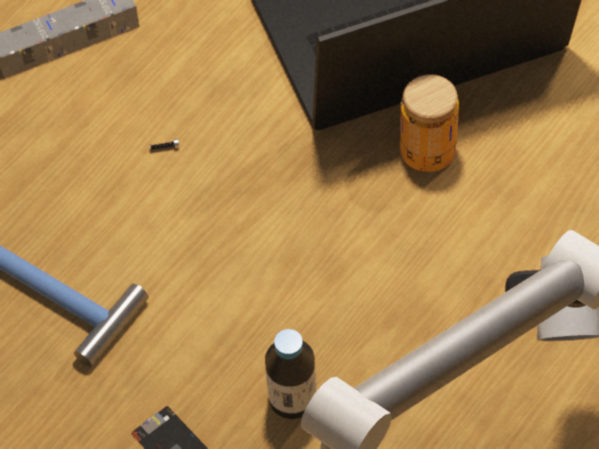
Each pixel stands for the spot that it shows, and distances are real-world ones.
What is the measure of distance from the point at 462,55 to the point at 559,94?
14.6cm

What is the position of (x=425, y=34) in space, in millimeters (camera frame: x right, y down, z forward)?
(150, -227, 2315)

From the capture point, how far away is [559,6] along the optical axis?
2.381 m

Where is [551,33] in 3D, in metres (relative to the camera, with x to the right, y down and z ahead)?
(0.317, -0.240, 2.440)

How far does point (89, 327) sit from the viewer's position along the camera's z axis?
2296 mm

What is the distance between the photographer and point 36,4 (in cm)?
256.5

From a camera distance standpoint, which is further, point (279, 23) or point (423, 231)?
point (279, 23)

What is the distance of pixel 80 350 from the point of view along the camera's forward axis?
225.0 cm

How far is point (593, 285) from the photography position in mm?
1791

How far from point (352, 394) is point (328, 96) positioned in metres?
0.782

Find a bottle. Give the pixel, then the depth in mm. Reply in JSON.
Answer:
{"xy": [290, 374], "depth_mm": 2141}

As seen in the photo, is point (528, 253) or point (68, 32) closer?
point (528, 253)

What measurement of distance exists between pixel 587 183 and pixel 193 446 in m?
0.590

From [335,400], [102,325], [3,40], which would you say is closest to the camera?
[335,400]

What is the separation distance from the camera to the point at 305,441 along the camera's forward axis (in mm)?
2206

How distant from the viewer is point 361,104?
2.417 m

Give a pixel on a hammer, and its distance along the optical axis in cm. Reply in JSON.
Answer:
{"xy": [79, 305], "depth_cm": 228.4}

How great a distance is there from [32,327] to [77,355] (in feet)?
0.246

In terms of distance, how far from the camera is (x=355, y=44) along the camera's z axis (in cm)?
227.2
